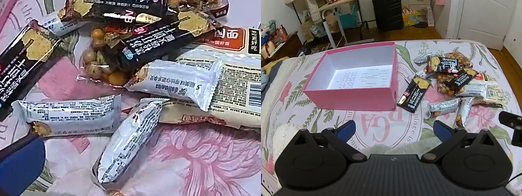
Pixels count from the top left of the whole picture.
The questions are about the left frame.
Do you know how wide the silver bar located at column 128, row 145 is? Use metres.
0.028 m

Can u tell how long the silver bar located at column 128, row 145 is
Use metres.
0.095 m

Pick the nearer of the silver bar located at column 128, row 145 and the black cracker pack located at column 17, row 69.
the silver bar

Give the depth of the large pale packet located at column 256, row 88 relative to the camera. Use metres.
0.348 m

